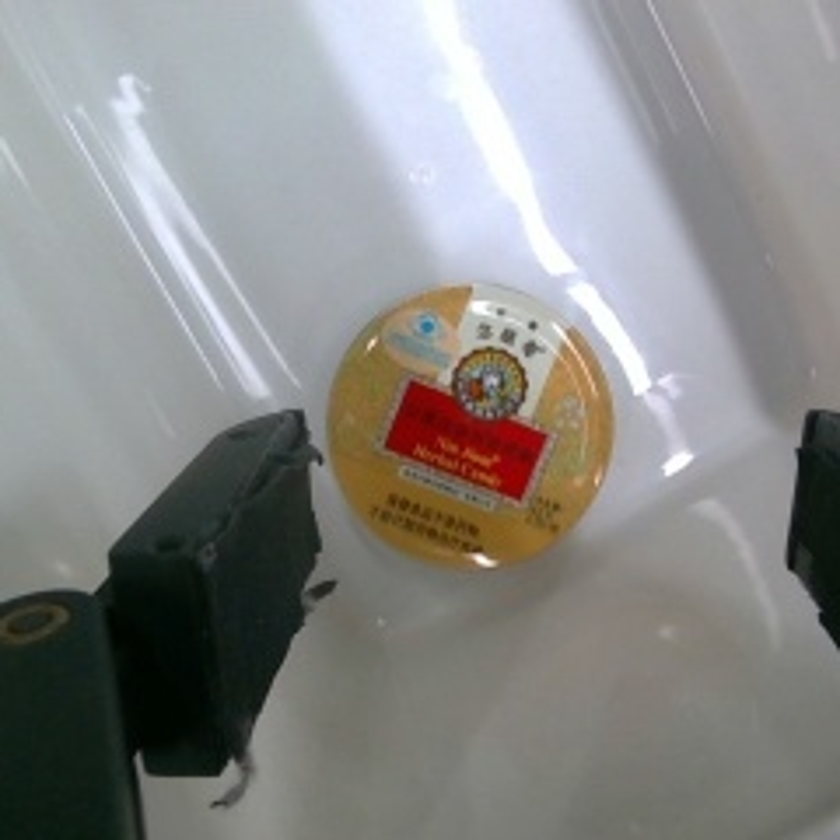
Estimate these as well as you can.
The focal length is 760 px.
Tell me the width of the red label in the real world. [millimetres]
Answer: 15 millimetres
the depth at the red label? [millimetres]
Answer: 191 millimetres
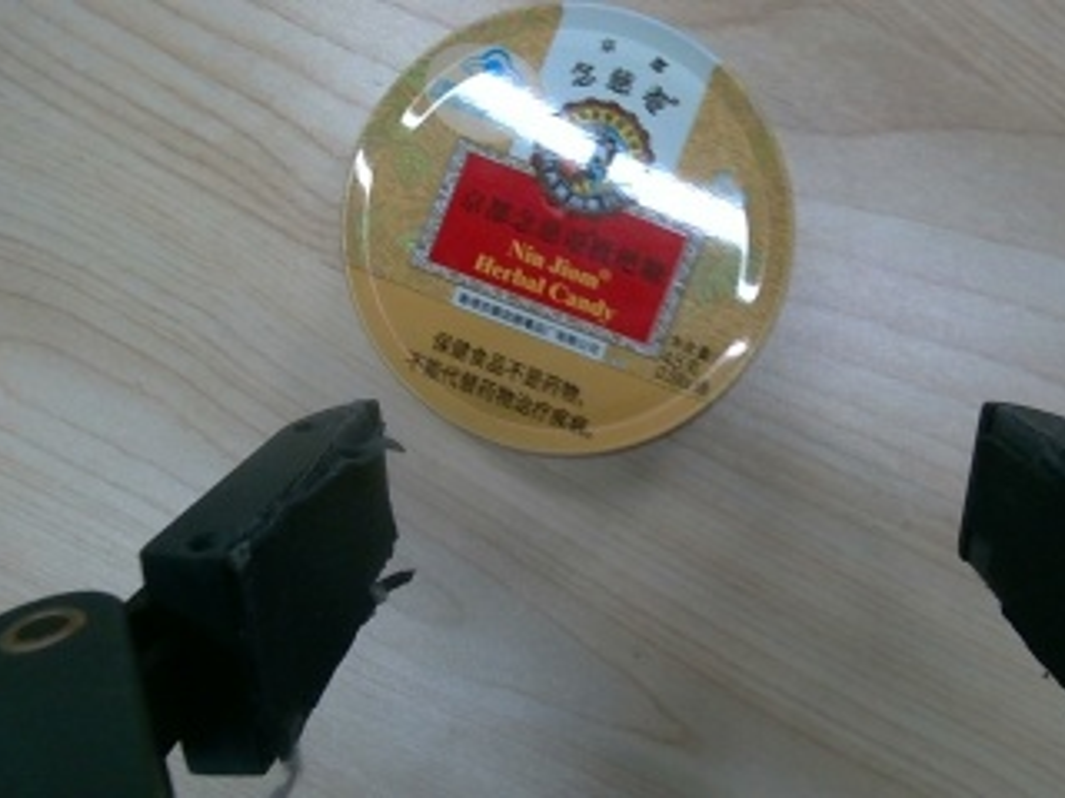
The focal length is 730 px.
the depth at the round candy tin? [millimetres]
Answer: 111 millimetres
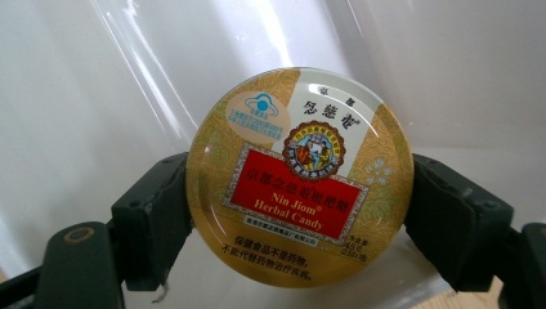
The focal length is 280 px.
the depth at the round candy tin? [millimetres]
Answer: 71 millimetres
